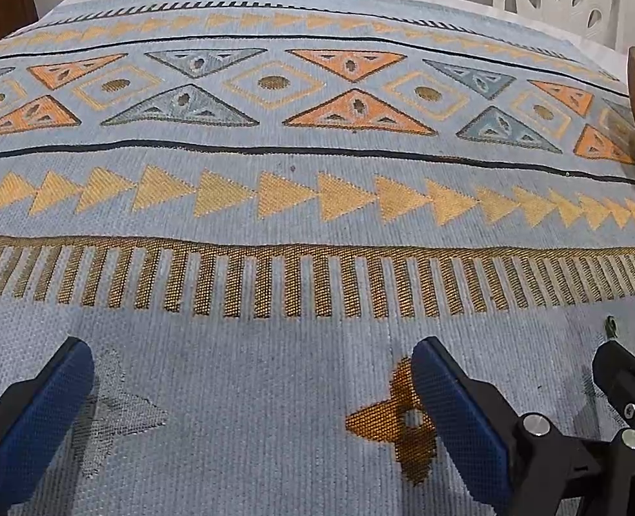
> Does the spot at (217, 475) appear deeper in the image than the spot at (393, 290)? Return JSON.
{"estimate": false}
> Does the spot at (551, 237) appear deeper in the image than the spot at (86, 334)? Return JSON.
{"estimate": true}
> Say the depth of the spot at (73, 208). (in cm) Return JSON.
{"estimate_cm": 15.1}
